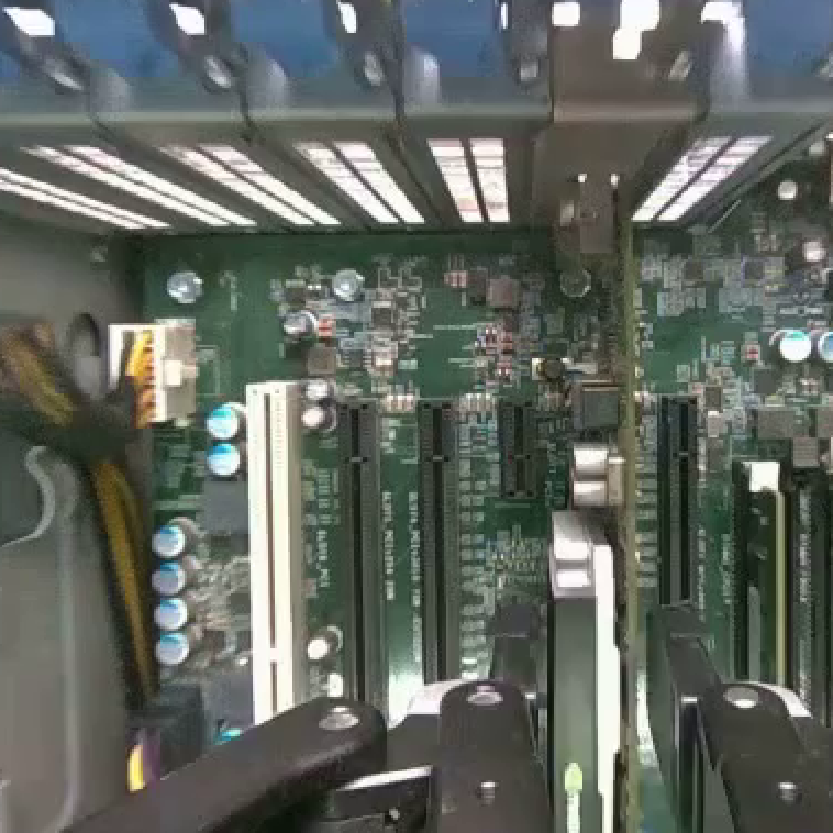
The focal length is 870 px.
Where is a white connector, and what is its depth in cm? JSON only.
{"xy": [174, 337], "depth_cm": 20.9}
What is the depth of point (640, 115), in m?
0.120
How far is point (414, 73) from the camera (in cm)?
11.6
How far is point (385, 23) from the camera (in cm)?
11.5
